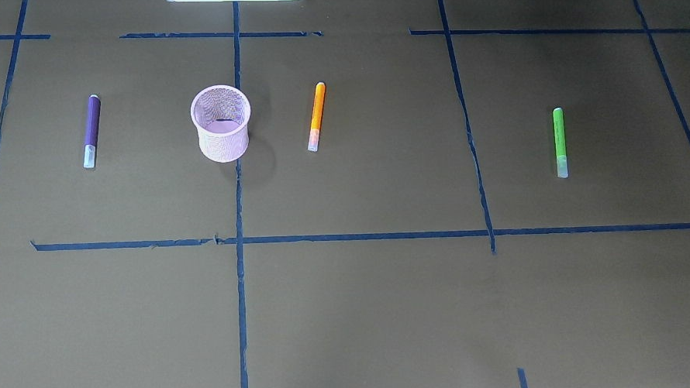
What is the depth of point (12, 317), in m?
0.78
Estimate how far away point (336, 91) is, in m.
0.96
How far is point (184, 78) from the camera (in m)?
0.96
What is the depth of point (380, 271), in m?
0.82
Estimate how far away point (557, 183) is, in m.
0.90
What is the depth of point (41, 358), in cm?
75.5
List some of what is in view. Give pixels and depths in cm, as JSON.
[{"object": "orange highlighter pen", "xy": [319, 92], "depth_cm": 94.8}, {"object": "pink mesh pen holder", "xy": [220, 113], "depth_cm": 91.1}]
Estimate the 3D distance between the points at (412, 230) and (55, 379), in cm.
56.9
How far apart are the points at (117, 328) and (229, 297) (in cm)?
16.6
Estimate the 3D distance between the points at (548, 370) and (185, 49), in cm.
78.8
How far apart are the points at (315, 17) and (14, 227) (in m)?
0.64
